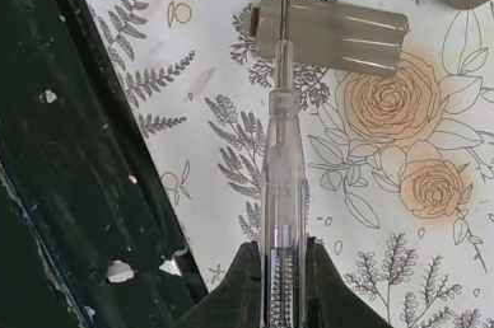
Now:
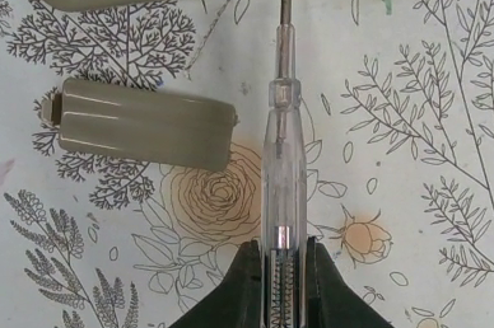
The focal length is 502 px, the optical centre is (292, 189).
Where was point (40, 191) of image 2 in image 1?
[233, 96]
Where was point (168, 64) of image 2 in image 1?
out of view
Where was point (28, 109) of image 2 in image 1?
[228, 24]
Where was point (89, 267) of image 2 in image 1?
hidden
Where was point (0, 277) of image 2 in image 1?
[198, 171]
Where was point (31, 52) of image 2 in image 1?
out of view
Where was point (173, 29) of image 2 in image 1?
out of view
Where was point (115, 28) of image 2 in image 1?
out of view
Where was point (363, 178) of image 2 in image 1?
out of view
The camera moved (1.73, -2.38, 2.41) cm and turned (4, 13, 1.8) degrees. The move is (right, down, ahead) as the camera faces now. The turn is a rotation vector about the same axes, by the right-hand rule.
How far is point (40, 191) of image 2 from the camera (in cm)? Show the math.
In image 1: (233, 96)
Lens distortion: small
Corrected for the turn = (233, 96) rotated by (-4, -13, -1.8) degrees = (111, 132)
Disparity in x = 111 - 40 = 71 px
Pixels from centre = 111 - 292 = -181 px
Depth = (focal length * move right - pixels from centre * move ahead) / disparity = (502 * 1.73 - (-181) * 2.41) / 71 = (868.46 - (-436.21)) / 71 = 1304.67 / 71 = 18.4 cm
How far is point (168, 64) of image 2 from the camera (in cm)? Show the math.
In image 1: out of view, so can't triangulate
Depth ~ 16.7 cm
